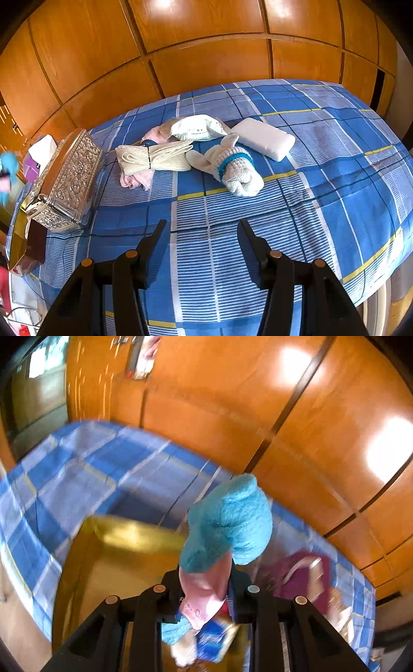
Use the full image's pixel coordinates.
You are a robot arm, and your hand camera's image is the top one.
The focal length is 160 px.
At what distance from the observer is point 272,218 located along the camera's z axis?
0.16 metres

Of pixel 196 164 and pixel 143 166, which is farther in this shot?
pixel 196 164

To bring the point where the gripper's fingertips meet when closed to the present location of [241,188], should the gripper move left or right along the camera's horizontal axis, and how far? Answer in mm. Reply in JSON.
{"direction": "right", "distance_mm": 40}

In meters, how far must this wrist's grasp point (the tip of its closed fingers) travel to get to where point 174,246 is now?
0.06

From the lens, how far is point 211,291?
127mm

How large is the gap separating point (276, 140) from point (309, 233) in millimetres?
140

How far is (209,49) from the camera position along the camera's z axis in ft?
1.17

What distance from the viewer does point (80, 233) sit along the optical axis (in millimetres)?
193

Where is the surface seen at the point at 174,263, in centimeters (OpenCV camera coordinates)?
(-3.0, 8.9, 15.2)

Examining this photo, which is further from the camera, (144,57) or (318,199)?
(144,57)

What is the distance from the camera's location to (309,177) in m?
0.18

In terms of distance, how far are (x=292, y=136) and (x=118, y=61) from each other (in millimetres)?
515

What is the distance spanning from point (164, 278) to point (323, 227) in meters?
0.19

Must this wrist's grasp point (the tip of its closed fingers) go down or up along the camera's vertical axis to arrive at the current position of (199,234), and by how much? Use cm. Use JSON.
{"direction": "down", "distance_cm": 2.3}

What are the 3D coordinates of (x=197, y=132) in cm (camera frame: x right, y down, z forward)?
(-0.8, -7.7, 24.4)

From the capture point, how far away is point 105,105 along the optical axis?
445mm

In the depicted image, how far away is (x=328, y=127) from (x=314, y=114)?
0.05 meters

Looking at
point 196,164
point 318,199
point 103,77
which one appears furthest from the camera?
point 103,77

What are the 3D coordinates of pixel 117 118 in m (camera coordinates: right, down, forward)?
(-0.289, -0.210, 0.451)

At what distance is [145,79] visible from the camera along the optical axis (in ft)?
1.34

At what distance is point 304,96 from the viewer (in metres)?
0.32

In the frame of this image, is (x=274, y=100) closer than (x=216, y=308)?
No

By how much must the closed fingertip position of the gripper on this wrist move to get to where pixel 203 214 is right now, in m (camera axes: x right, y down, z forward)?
(0.000, 0.003, 0.056)

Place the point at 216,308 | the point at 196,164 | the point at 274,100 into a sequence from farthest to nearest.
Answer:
the point at 274,100 → the point at 196,164 → the point at 216,308

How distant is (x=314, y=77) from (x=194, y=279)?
0.72 m

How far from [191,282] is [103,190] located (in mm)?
212

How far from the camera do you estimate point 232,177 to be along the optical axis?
0.508ft
